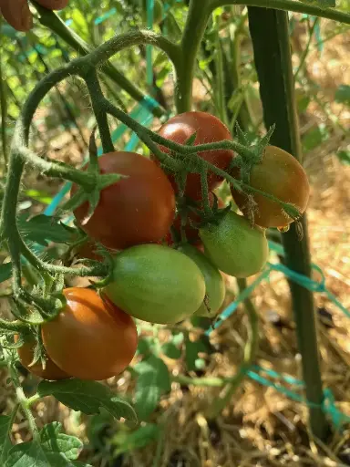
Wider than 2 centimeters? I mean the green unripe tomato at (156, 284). yes
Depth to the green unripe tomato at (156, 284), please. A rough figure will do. 34 centimeters
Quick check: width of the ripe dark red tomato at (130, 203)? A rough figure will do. 4 centimeters
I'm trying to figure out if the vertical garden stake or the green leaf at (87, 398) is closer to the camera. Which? the green leaf
